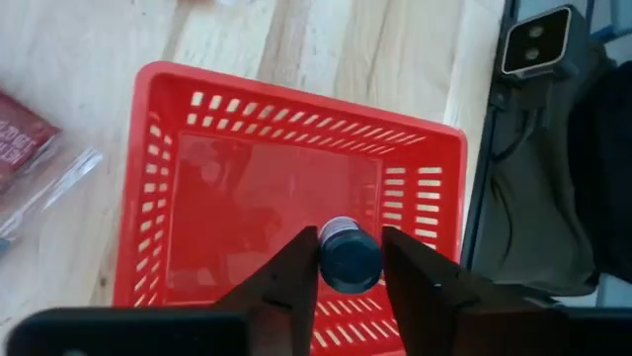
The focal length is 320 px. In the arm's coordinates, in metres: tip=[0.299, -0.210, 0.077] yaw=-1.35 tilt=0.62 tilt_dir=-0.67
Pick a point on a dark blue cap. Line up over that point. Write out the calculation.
Dark blue cap: at (348, 258)
Spot straight below the gripper: (348, 237)
Offset right in the image ≈ -0.009 m
Offset up in the image ≈ -0.004 m
Image right, in the arm's axes = (cos(yaw), sin(yaw)) = (cos(-1.35), sin(-1.35)) = (0.219, -0.976)
Image up, in the arm's axes = (-sin(yaw), cos(yaw)) = (0.976, 0.219)
Move = offset right × image right + offset up × image up = -0.009 × (0.219, -0.976) + (-0.004) × (0.976, 0.219) = (-0.006, 0.008) m
New position = tip + move = (0.299, -0.210) + (-0.006, 0.008) = (0.293, -0.202) m
Distance to move = √((-0.006)² + 0.008²) = 0.010 m
Lined up before moving (within 0.02 m)? 0.010 < 0.02, so yes
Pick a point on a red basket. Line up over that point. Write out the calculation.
Red basket: at (295, 94)
Spot straight below the gripper: (348, 237)
Offset right in the image ≈ -0.011 m
Offset up in the image ≈ 0.054 m
Image right, in the arm's axes = (cos(yaw), sin(yaw)) = (cos(-1.35), sin(-1.35)) = (0.219, -0.976)
Image up, in the arm's axes = (-sin(yaw), cos(yaw)) = (0.976, 0.219)
Move = offset right × image right + offset up × image up = -0.011 × (0.219, -0.976) + 0.054 × (0.976, 0.219) = (0.050, 0.023) m
New position = tip + move = (0.299, -0.210) + (0.050, 0.023) = (0.349, -0.187) m
Distance to move = √(0.050² + 0.023²) = 0.055 m
Lined up before moving (within 0.02 m)? 0.055 ≥ 0.02, so no
